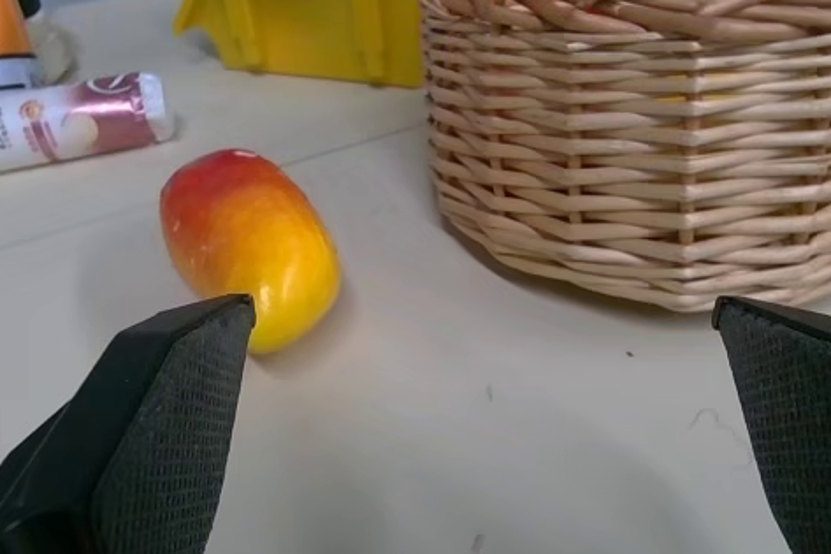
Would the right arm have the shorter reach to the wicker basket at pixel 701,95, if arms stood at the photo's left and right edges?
Yes.
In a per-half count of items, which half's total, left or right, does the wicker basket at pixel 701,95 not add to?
Left.
